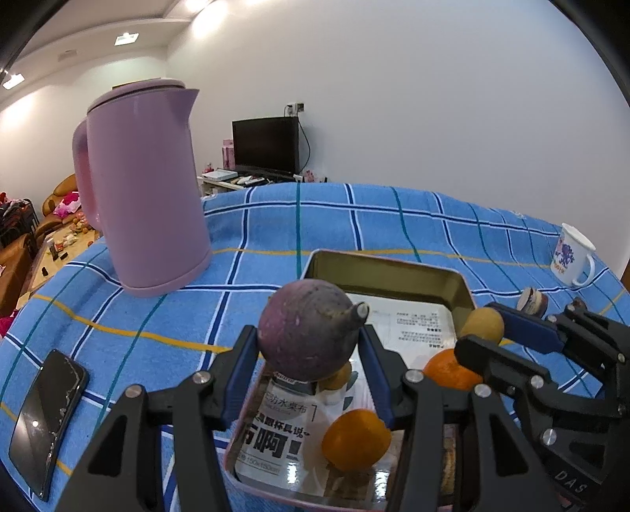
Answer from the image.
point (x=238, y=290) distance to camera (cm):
24
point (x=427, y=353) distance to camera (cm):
18
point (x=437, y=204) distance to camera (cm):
35
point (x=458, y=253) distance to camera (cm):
31
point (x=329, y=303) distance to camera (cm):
10
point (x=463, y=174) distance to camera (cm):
105
